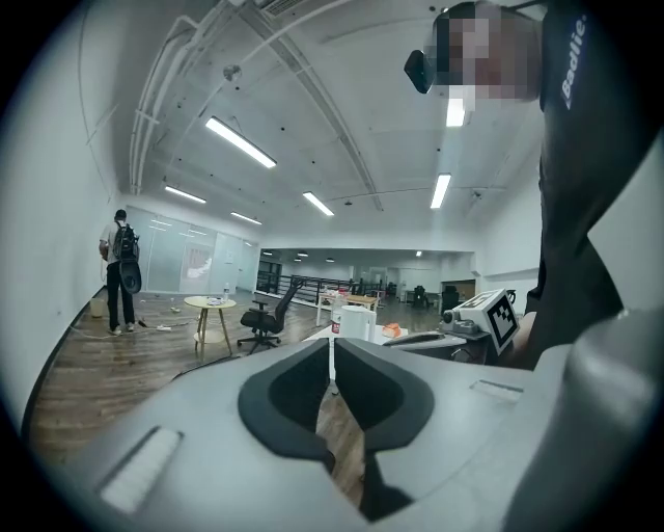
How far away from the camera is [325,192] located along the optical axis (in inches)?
162.04

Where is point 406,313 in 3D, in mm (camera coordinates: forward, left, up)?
(4504, -2378, -1612)

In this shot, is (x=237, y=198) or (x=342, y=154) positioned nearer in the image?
(x=342, y=154)

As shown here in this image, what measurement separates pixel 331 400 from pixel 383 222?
4.274 m

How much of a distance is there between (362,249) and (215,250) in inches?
195.19

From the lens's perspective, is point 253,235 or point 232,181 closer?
point 232,181

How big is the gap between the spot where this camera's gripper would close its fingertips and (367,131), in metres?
2.899

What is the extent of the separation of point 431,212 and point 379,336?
4.126 metres

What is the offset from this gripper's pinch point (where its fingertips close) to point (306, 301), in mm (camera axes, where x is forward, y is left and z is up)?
(5408, 866, -1388)

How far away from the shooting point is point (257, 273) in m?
5.482

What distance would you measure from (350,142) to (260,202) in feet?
13.287

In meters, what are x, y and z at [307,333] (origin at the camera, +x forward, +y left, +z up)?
(2.823, 0.434, -1.359)

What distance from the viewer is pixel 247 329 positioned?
250.4cm

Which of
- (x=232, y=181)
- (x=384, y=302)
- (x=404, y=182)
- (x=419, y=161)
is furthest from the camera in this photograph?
(x=384, y=302)

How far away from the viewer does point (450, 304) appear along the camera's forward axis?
3.363m

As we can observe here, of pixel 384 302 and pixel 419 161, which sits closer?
pixel 419 161

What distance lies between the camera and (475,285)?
3284 millimetres

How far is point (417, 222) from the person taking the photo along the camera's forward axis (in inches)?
154.55

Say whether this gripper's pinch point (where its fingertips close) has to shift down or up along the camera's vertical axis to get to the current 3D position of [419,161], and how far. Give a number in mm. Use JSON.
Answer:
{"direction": "up", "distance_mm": 1916}

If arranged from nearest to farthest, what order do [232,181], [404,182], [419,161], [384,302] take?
[419,161]
[404,182]
[232,181]
[384,302]

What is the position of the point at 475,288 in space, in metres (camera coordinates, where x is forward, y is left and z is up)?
(3.276, -3.888, -0.707)

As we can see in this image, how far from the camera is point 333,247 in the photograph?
192.62 inches

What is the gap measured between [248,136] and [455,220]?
16.995 feet

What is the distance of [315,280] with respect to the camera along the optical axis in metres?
5.251

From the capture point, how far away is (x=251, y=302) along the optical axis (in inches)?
178.35

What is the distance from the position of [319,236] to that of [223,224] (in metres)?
3.500

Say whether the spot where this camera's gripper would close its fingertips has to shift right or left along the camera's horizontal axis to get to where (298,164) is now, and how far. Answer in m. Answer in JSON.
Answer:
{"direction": "left", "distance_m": 0.714}
